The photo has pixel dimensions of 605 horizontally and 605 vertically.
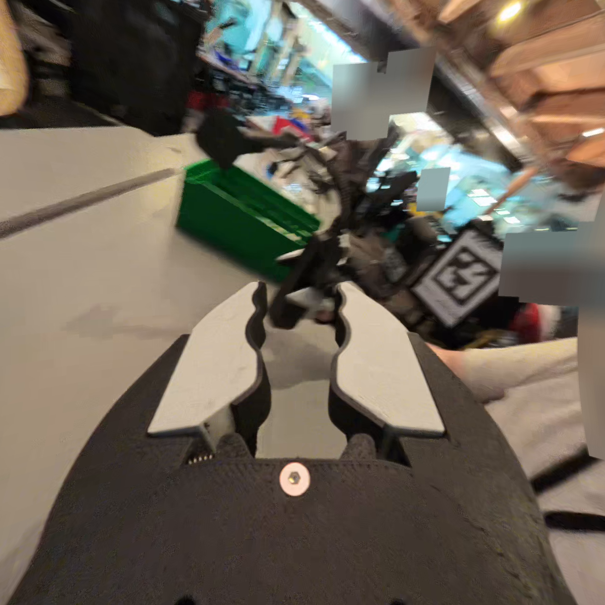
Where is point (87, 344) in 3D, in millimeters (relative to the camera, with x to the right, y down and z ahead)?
(-214, 42, 252)

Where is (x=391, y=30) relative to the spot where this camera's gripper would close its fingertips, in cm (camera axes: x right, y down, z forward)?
(146.8, -449.3, 405.5)

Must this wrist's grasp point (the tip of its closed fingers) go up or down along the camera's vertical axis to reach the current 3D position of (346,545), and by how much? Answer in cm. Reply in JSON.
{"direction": "down", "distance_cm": 4.9}

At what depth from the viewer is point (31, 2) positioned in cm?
167.7

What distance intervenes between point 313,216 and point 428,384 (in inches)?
24.19

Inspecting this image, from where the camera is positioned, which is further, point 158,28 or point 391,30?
point 391,30

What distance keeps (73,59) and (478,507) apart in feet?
5.885

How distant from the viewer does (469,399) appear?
6.9 centimetres

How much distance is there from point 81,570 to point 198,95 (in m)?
5.450

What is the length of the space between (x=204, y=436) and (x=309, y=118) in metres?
3.696

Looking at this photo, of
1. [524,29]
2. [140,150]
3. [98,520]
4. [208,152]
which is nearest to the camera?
[98,520]

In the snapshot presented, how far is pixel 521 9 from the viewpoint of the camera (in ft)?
10.701

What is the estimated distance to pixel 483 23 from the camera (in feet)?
12.277

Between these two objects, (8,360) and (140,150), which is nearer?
(8,360)

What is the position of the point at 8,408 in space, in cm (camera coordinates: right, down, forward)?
(-22.3, 8.0, 19.3)

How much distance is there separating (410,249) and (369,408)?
264mm

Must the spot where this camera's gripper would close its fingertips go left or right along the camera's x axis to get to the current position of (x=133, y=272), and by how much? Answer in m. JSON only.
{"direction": "left", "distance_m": 0.228}

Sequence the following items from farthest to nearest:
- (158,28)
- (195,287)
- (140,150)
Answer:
(158,28) > (140,150) > (195,287)

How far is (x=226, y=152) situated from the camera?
0.195 m

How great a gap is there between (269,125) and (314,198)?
1005 mm

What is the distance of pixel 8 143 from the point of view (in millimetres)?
383

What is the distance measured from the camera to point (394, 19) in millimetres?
3971

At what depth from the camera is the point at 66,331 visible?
25.0 centimetres

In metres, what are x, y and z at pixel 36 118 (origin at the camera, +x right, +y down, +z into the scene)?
(-0.960, -0.667, 0.917)

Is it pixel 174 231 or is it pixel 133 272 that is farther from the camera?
pixel 174 231

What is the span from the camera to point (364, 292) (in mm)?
310

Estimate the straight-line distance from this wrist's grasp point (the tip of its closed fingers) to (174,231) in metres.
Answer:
0.406
